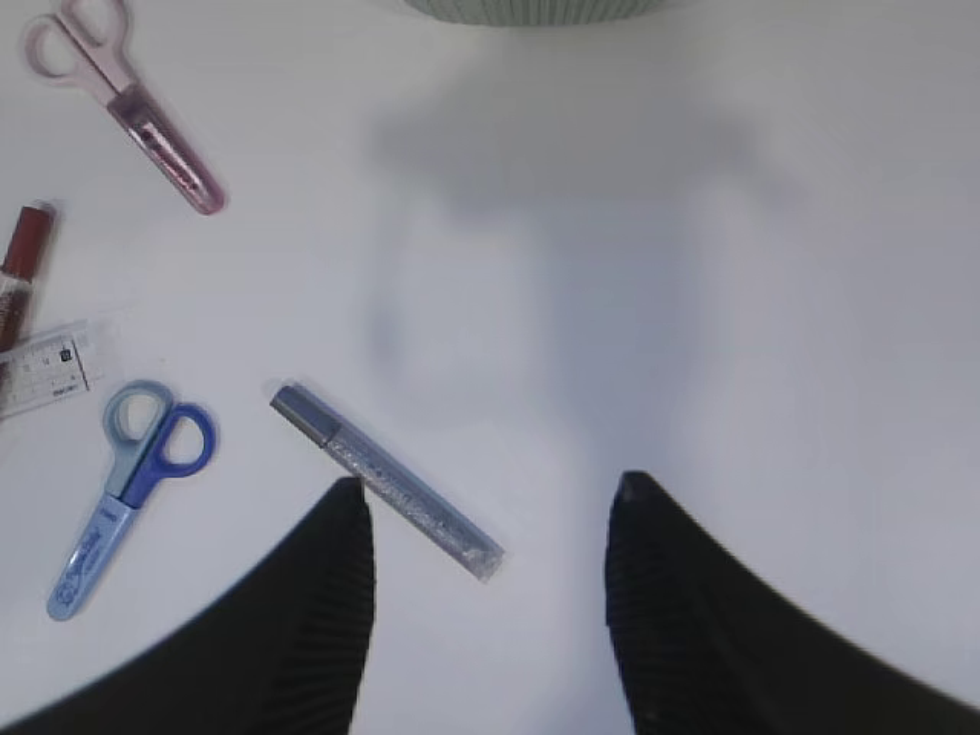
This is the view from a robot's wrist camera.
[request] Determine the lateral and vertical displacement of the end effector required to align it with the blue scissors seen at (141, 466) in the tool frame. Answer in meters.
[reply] left 0.159 m and down 0.130 m
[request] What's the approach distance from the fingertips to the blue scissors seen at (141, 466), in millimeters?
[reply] 206 mm
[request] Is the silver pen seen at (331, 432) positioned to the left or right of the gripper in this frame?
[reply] left
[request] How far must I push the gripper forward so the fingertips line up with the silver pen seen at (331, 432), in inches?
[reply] 7.9 in
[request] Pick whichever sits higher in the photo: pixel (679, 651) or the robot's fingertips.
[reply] the robot's fingertips
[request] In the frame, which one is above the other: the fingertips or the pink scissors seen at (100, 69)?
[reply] the pink scissors seen at (100, 69)
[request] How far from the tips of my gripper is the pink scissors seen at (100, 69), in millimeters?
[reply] 334 mm
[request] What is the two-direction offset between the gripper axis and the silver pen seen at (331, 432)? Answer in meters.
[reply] left 0.068 m and down 0.110 m
